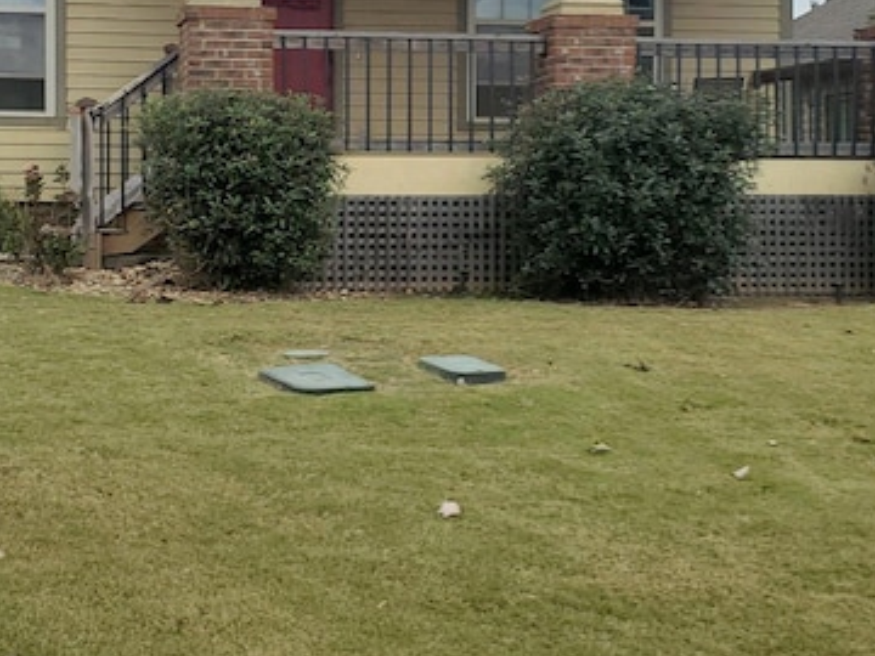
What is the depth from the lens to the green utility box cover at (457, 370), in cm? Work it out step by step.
Edges: (418, 366), (507, 376)
Physical size across the line of sight ≈ 40.7 cm
Apparent size = √((507 − 418)² + (376 − 366)²) = 90 px
Focal length ≈ 1420 px
Depth = focal length × physical size ÷ apparent size = 1420 × 40.7 ÷ 90 = 642.2 cm
